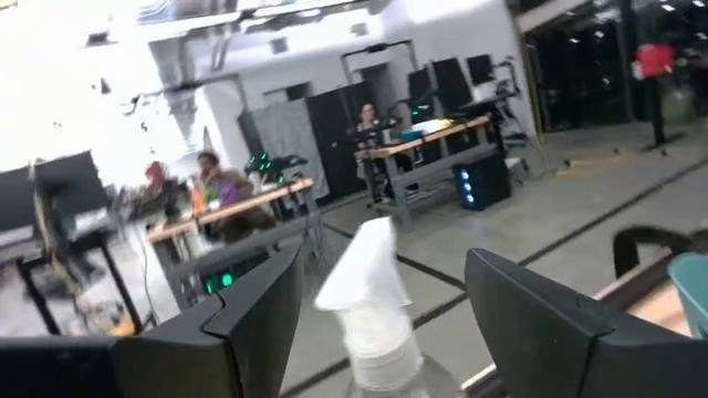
Fingertips to the teal basket seen at (689, 264), what's the distance, in centimetres? Roughly is fine. about 34 centimeters
Moving forward 4.6 centimeters along where it's aimed, does the hand stay short of the white spray bottle? Write 1 for yes and 0 for no. 0
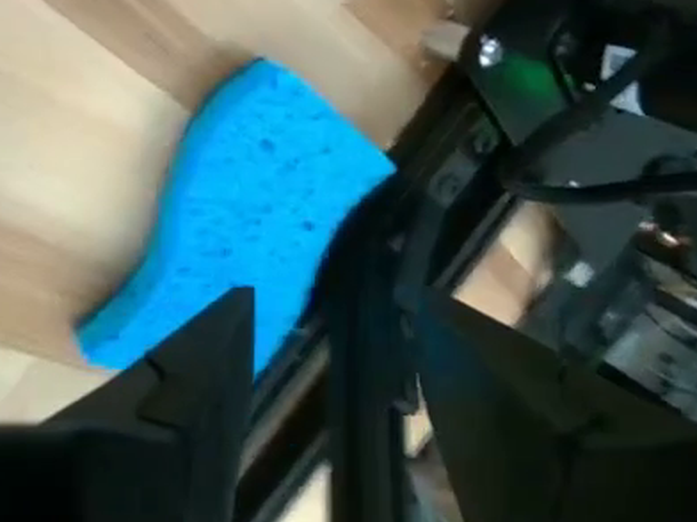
Fingertips to the thin blue sponge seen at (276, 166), what's the distance, in centimetres? Roughly is fine. about 8 centimeters
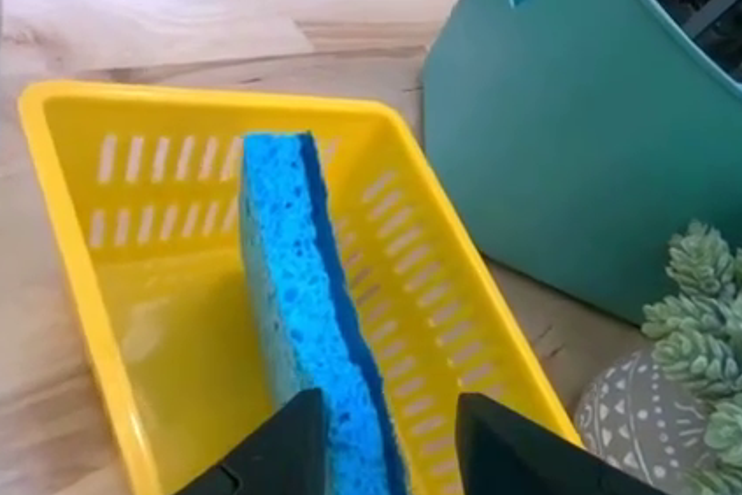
Fingertips to the blue sponge, what's the distance, in centimetres? Roughly is fine. about 2 centimeters
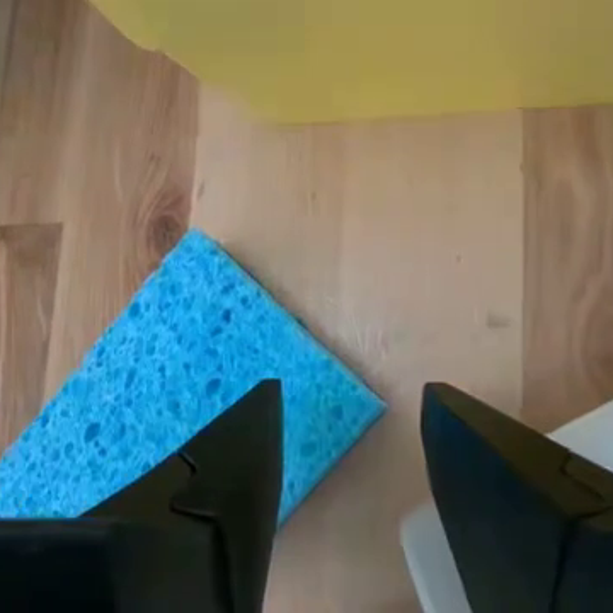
Fingertips to the blue sponge, what's the distance, in centimetres? Roughly is fine. about 5 centimeters
